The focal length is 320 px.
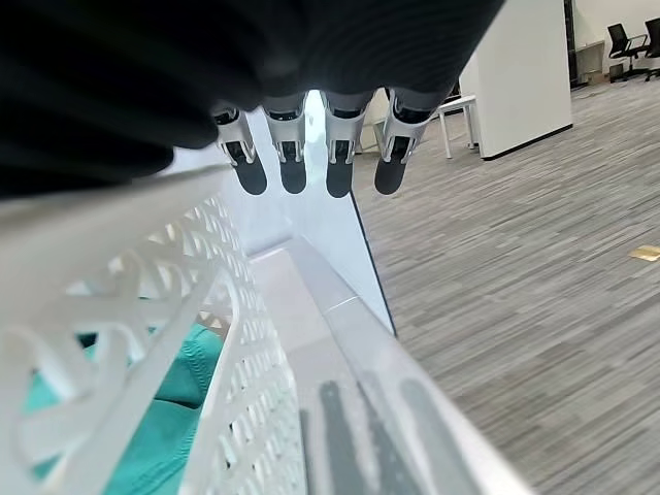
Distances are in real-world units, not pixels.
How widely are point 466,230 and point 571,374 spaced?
1250mm

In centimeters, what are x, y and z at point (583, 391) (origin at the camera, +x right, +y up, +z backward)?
(76.4, -36.6, -92.3)

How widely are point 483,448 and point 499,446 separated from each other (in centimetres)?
93.0

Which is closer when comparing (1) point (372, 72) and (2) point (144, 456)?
(1) point (372, 72)

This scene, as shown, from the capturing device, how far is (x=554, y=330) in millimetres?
1149

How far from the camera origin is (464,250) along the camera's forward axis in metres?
1.87

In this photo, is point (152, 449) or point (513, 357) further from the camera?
point (513, 357)

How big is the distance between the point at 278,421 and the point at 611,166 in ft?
9.68

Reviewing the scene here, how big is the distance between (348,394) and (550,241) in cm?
189.6

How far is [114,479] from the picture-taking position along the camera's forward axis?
0.412ft

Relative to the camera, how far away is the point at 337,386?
0.589ft

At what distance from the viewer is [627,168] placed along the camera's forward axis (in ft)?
6.78

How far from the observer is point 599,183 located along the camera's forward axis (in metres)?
2.03

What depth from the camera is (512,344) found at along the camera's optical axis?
1.16m

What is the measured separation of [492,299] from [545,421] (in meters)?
0.60

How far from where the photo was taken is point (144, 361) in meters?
0.08

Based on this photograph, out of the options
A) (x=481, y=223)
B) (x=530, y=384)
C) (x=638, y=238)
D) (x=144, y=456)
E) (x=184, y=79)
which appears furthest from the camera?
(x=481, y=223)

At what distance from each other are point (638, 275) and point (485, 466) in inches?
63.37

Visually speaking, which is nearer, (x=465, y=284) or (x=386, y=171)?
(x=386, y=171)

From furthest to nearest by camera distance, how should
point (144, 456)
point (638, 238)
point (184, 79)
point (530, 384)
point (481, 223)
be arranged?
point (481, 223) → point (638, 238) → point (530, 384) → point (144, 456) → point (184, 79)

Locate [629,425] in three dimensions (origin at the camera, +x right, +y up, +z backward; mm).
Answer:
(796, -411, -809)

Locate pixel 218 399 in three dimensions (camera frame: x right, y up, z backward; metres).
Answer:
(-0.029, -0.040, -0.096)

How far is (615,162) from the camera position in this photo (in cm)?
221.5
